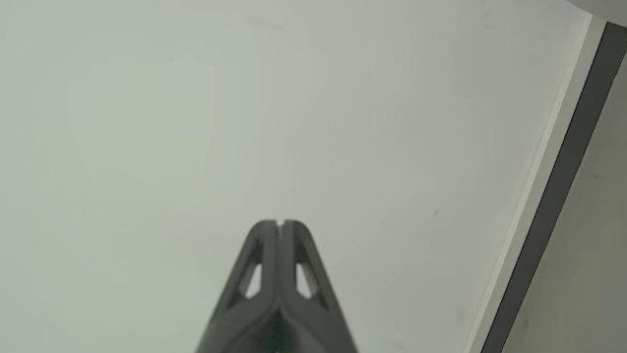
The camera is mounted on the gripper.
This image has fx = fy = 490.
From where the picture was taken, the spot at (190, 198) is about sixty-eight centimetres away.
Seen from the camera, the spot at (411, 298) lies at a depth of eighty-one centimetres.
The 3D distance between the spot at (82, 36) and the spot at (190, 198) comes to twenty-five centimetres.
The spot at (411, 298) lies at a distance from the spot at (489, 175) of about twenty-four centimetres.
The spot at (152, 279) has a depth from the camera of seventy-four centimetres.
The range from the camera to the spot at (82, 36) is fifty-seven centimetres.
The camera is separated from the spot at (597, 180) by seventy centimetres.
